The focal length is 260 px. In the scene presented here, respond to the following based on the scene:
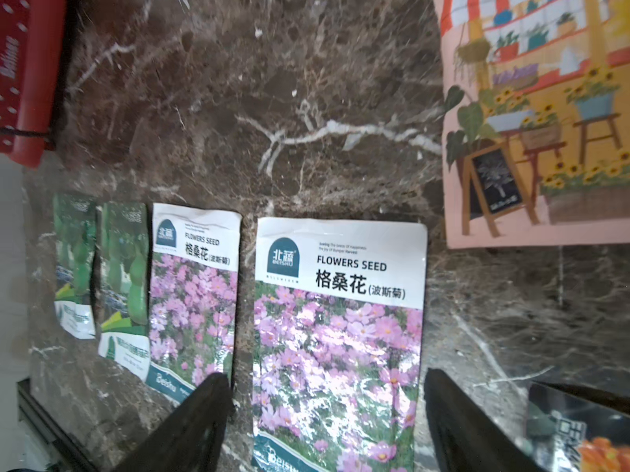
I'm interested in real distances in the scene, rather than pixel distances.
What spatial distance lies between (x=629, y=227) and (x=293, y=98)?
0.180 meters

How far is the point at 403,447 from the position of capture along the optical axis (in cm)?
14.9

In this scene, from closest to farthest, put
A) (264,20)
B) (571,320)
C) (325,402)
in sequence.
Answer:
(571,320) < (325,402) < (264,20)

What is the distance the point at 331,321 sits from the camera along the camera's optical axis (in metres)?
0.160

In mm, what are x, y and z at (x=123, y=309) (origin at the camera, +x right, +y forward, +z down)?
(-213, 305, 76)

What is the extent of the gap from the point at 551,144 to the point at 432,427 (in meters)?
0.116

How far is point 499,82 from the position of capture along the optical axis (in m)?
0.118

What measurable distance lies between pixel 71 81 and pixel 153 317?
33.3cm

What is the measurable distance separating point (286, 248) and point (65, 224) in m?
0.390

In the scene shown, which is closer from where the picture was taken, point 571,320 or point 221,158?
point 571,320

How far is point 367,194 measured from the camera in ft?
0.509

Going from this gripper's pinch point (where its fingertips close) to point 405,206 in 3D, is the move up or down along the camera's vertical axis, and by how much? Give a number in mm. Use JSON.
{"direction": "up", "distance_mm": 65}

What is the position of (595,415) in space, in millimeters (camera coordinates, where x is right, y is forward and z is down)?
(115, 104, 69)

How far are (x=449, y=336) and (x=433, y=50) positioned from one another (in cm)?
13.8

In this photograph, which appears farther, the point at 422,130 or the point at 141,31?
the point at 141,31

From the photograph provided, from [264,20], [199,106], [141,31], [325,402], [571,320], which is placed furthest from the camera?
[141,31]

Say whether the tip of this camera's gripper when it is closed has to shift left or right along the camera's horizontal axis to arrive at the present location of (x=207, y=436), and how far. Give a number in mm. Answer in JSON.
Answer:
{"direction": "left", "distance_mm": 37}

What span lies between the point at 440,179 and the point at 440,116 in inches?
1.20

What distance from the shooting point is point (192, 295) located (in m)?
0.238

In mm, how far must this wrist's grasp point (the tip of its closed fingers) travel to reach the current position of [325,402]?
83

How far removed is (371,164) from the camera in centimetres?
15.3

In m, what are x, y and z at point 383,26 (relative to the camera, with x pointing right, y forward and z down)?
(0.039, 0.146, -0.110)

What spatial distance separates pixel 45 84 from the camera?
358mm

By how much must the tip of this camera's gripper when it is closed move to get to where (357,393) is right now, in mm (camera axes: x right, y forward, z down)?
(21, 59, 36)

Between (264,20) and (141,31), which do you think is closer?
(264,20)

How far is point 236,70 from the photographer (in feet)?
0.676

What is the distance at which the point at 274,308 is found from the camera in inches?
7.12
